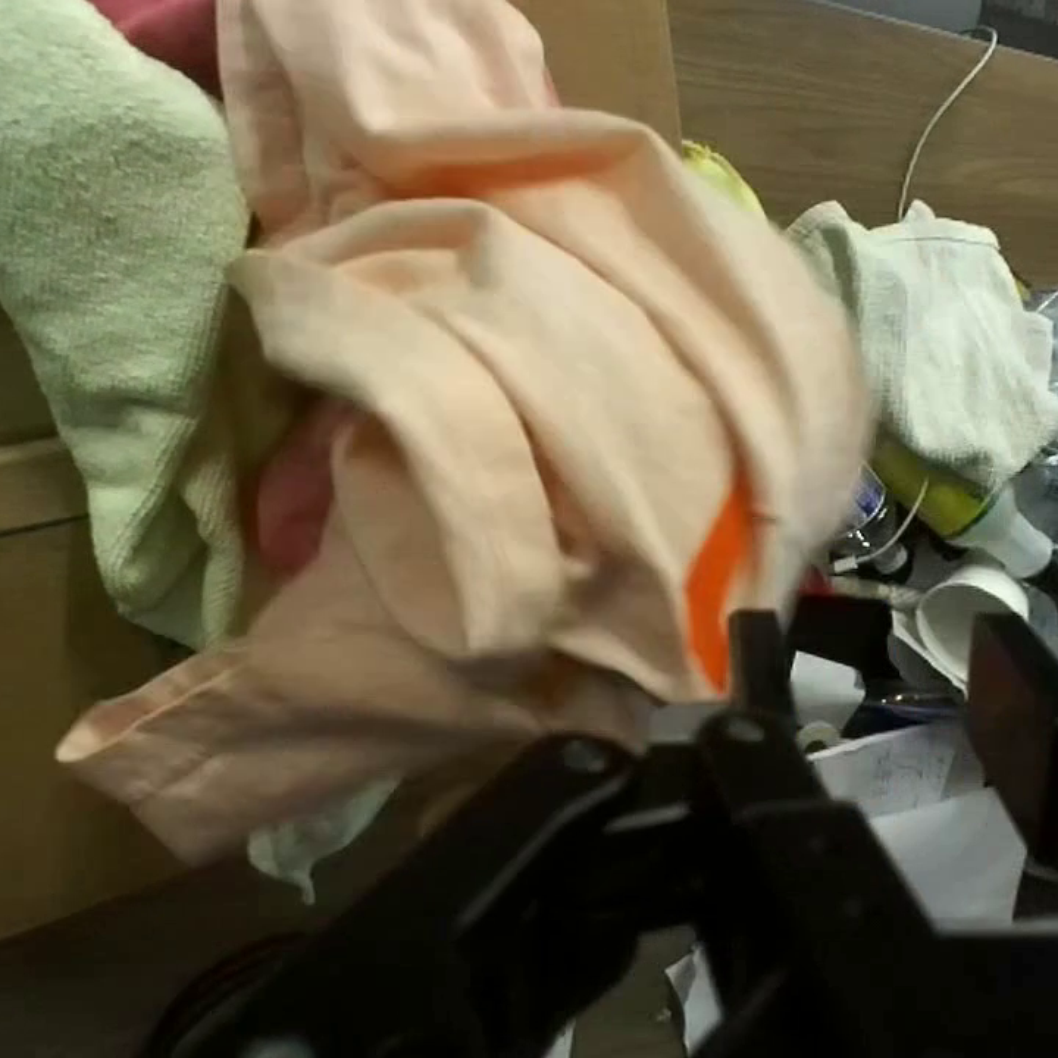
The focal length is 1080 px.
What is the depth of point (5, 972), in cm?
61.4
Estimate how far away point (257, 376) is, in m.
0.368
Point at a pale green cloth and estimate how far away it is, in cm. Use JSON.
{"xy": [71, 134], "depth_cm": 30.0}
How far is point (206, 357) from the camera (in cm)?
34.0
